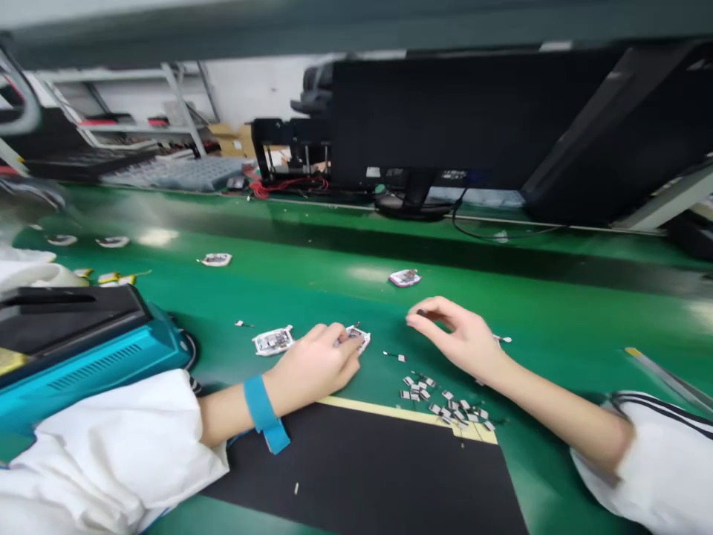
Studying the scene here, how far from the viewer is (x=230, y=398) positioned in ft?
0.633

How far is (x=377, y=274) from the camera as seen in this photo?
44.1 centimetres

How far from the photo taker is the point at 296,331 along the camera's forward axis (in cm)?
30.5

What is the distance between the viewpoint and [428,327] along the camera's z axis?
0.248 metres

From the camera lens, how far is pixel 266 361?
0.887 ft

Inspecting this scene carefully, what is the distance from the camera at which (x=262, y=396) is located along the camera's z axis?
0.655 feet

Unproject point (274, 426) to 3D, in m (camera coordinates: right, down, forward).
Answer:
(-0.076, 0.194, 0.198)

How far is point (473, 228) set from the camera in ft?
1.956

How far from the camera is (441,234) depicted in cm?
59.7

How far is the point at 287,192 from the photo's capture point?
2.146ft

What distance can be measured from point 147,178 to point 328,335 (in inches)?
37.95

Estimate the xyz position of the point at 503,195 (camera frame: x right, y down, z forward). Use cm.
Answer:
(38.0, -25.4, 69.7)

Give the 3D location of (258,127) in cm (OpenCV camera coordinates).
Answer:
(-24.8, -46.6, 55.5)
